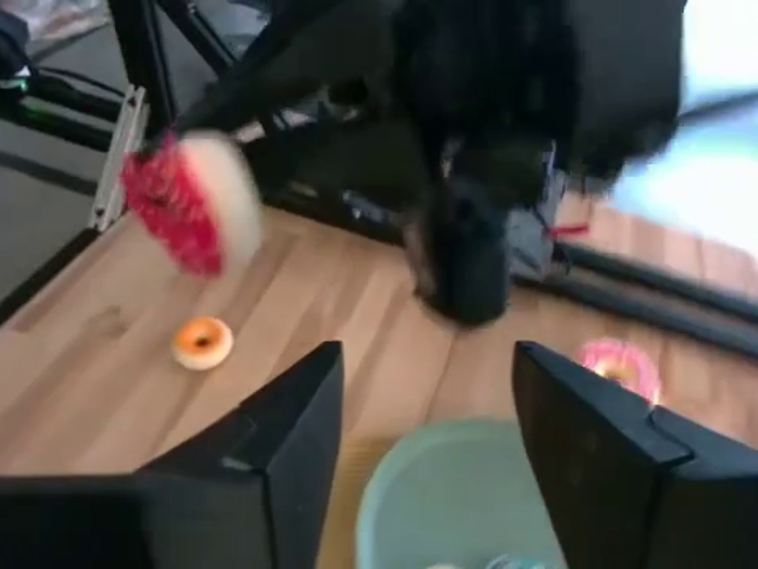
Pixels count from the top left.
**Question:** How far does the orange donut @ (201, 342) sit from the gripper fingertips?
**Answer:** 374 mm

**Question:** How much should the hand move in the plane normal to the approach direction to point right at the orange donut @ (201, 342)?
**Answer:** 173 mm left, 146 mm down

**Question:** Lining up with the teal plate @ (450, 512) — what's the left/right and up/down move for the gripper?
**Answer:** 34 mm right, 236 mm down

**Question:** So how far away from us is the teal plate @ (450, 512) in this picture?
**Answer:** 378 mm

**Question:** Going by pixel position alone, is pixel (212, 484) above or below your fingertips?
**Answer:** below

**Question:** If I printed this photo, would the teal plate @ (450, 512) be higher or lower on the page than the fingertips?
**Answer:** lower

